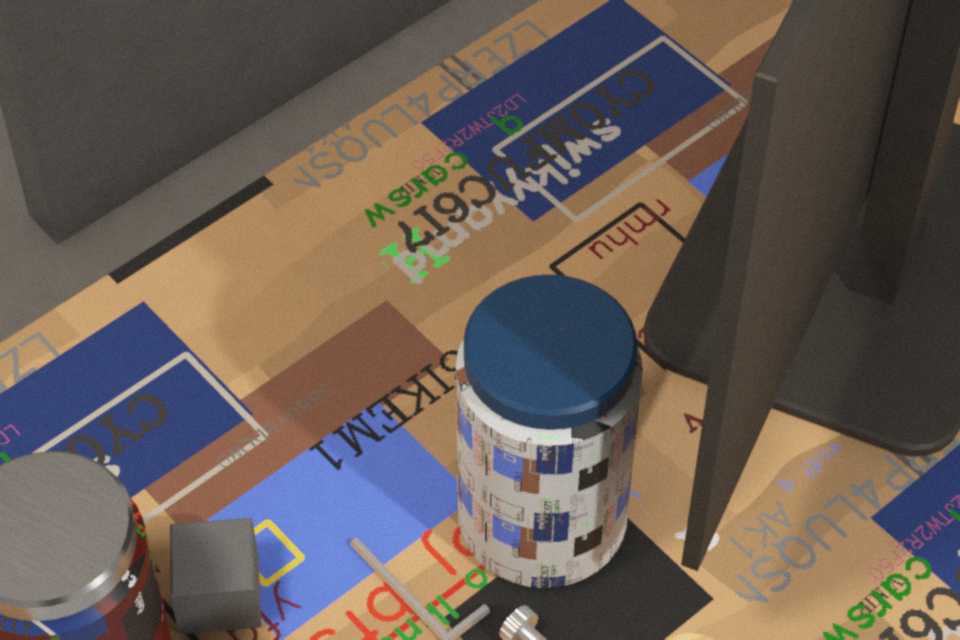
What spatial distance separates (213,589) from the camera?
100.8cm

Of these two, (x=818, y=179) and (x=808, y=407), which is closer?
(x=818, y=179)

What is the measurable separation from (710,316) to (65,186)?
117.5cm

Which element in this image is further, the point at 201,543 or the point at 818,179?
the point at 201,543

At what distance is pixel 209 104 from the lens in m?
2.25

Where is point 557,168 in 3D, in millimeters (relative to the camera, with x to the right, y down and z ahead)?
(43, -84, 1210)

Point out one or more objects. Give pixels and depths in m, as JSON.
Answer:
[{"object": "cube", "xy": [215, 575], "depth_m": 1.012}, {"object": "hex key", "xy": [414, 601], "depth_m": 1.043}]

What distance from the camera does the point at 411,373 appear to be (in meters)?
1.13

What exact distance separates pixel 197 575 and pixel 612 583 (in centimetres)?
20.0

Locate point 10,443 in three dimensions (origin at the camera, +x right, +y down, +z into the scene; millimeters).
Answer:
(-237, 62, 1102)

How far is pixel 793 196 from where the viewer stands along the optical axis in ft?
2.76

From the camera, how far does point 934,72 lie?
3.294 feet

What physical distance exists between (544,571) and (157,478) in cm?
20.4

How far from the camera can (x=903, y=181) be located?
1.07m

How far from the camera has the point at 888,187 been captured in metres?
1.08

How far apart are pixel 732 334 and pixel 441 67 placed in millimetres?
471

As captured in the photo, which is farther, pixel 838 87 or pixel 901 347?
pixel 901 347

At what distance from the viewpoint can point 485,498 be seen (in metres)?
1.00
